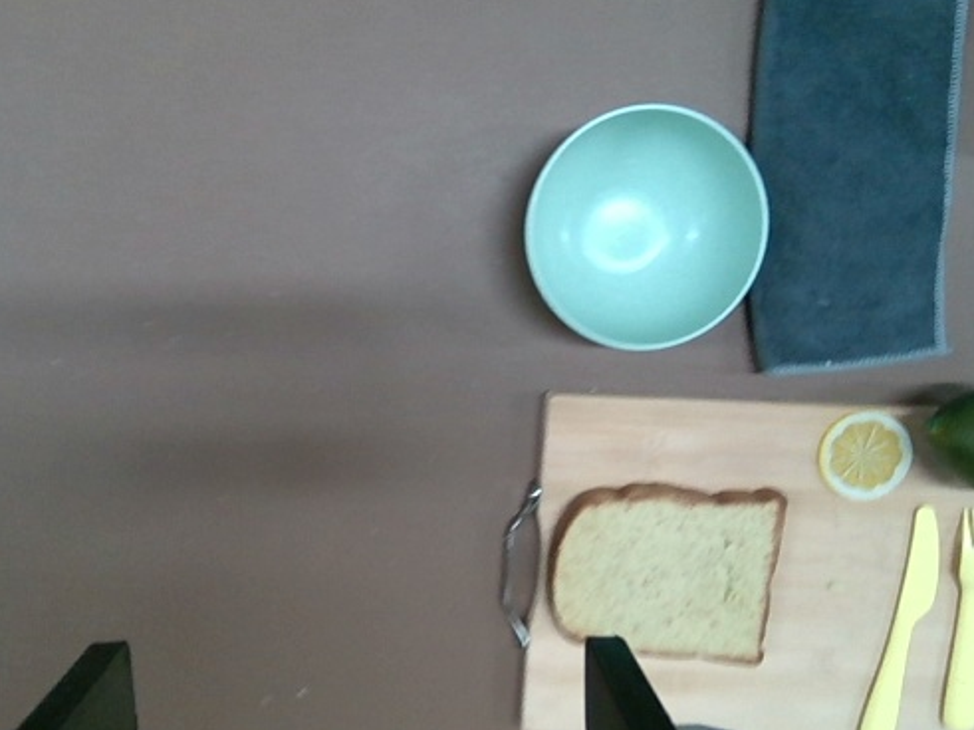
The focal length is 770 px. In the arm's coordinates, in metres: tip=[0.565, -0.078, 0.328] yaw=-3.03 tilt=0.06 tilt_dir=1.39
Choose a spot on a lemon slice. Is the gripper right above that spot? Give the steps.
Lemon slice: pixel (867, 451)
Spot straight below the gripper: (397, 376)
Gap right in the picture ≈ 0.299 m
Gap up in the picture ≈ -0.048 m
Picture right, in the arm's axes = (cos(yaw), sin(yaw)) = (cos(-3.03), sin(-3.03)) = (-0.994, -0.111)
Picture up, in the arm's axes = (-sin(yaw), cos(yaw)) = (0.111, -0.994)
Move = gap right · picture right + gap up · picture up = 0.299 · (-0.994, -0.111) + (-0.048) · (0.111, -0.994) = (-0.303, 0.015) m
New position = tip + move = (0.565, -0.078) + (-0.303, 0.015) = (0.262, -0.063) m
Distance to move = √((-0.303)² + 0.015²) = 0.303 m
Lined up (within 0.02 m)? 0.303 ≥ 0.02, so no
